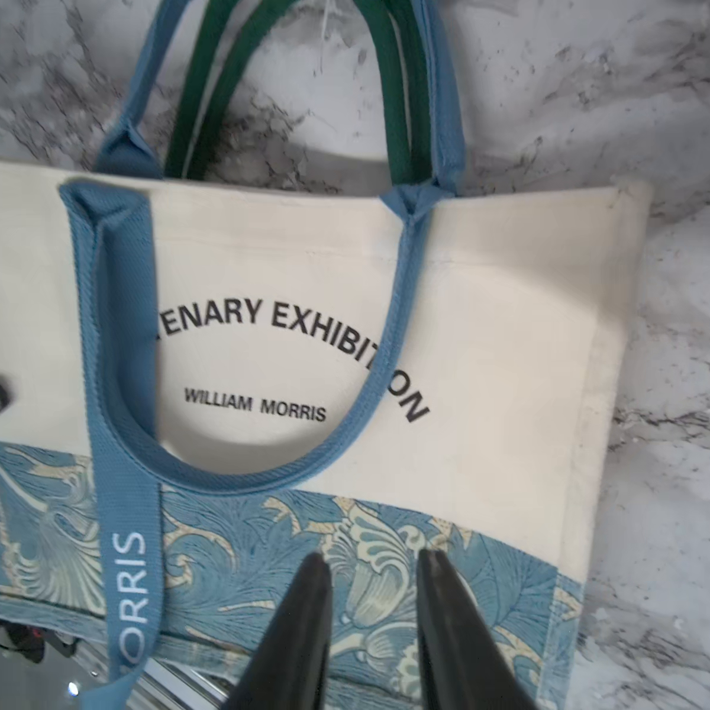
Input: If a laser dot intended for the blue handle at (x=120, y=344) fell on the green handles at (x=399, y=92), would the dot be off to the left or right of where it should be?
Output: right
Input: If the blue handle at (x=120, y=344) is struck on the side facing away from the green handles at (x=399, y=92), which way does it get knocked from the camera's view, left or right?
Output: right
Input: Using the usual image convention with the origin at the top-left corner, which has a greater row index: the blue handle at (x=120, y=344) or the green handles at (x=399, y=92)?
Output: the blue handle
